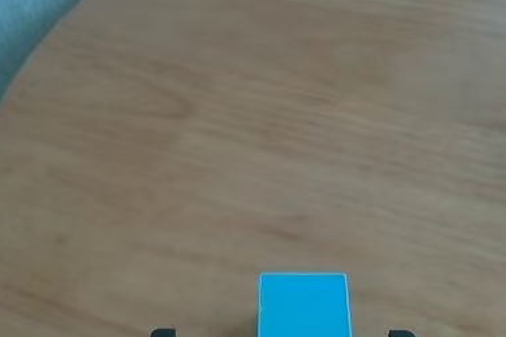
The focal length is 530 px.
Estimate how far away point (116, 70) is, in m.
0.299
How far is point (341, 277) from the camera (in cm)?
18.1
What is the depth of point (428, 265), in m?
0.217
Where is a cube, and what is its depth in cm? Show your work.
Position in the image: (304, 308)
Opposite edges: (258, 329), (350, 329)
Size in the image = 350 - 258 = 92 px
Physical size: about 3.0 cm
Distance = focal length * physical size / size in the image = 530 * 3.0 / 92 = 17.3 cm
